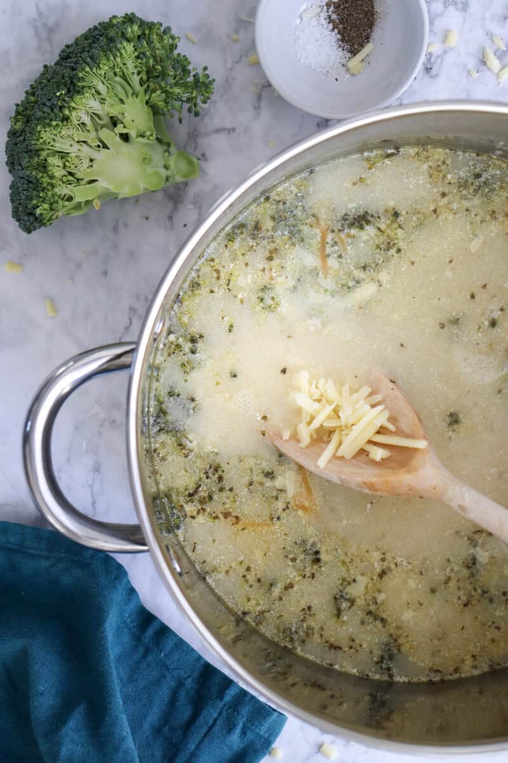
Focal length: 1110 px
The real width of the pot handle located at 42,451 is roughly 77 mm.
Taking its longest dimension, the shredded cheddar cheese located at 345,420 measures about 65 mm.
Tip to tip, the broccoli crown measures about 111 mm.
